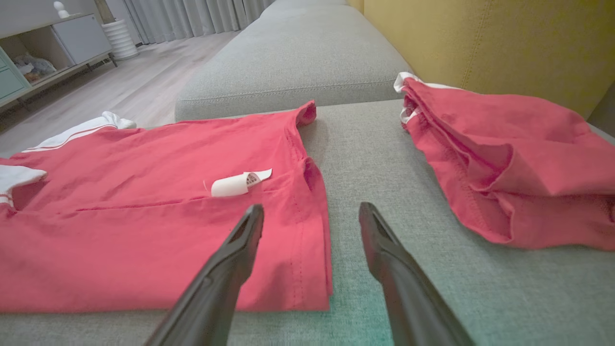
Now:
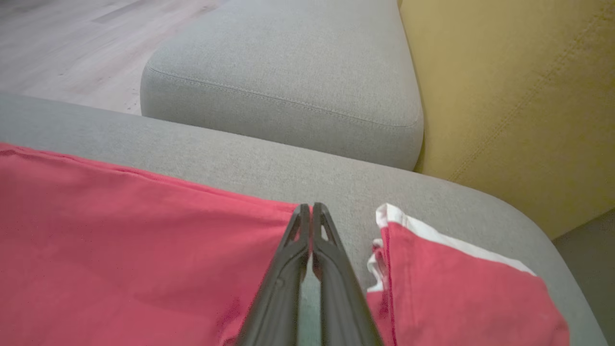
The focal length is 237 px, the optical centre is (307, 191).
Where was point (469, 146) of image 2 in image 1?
[459, 70]
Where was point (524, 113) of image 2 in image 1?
[490, 20]
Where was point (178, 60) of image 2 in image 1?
[202, 87]
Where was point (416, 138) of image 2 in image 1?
hidden
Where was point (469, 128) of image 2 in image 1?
[453, 56]
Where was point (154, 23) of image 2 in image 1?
[163, 93]
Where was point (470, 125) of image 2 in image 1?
[453, 54]
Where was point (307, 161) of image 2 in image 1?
[327, 109]
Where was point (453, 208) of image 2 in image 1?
hidden
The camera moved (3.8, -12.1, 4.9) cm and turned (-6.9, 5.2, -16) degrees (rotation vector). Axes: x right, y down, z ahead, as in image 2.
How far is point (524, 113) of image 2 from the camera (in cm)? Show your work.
In image 1: (490, 20)
Lens distortion: too large to triangulate
Estimated depth ~ 30.0 cm
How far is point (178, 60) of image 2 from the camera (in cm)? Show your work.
In image 1: (202, 87)
Lens distortion: small
Without the rotation = (202, 87) rotated by (6.9, -5.2, 16) degrees = (208, 14)
Disparity in y = 14 - 60 = -46 px
Pixels from centre = 14 - 191 = -177 px
Depth = (focal length * move down - pixels from centre * move ahead) / disparity = (237 * (-12.1) - (-177) * 4.9) / (-46) = (-2867.7 - (-867.3)) / (-46) = -2000.4 / (-46) = 43.5 cm
